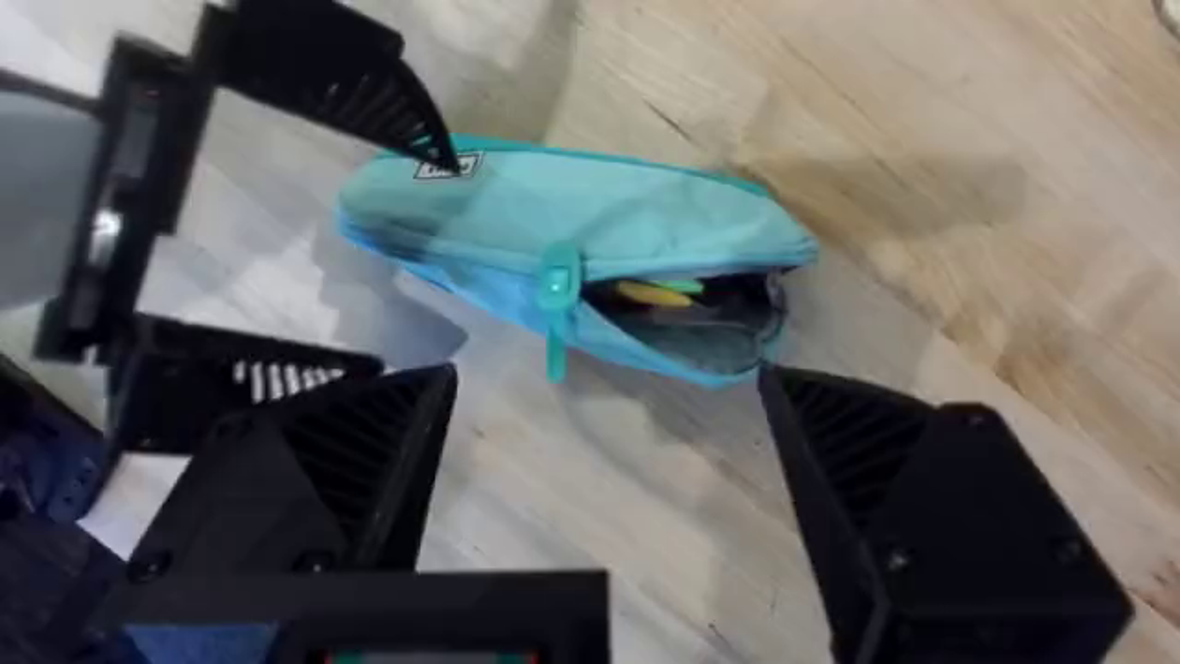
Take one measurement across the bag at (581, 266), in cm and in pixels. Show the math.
Actual size ~ 20.9 cm
Opposite edges: (346, 234), (782, 295)
Size in pixels = sqrt((782 - 346)**2 + (295 - 234)**2) = 440 px
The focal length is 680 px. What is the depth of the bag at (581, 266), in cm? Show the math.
Depth = focal length * actual size / size in pixels = 680 * 20.9 / 440 = 32.3 cm
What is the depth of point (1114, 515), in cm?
36.2
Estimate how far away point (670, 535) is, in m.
0.402
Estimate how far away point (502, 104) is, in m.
0.370
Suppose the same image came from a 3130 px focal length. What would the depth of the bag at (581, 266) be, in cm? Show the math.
Depth = focal length * actual size / size in pixels = 3130 * 20.9 / 440 = 148.7 cm
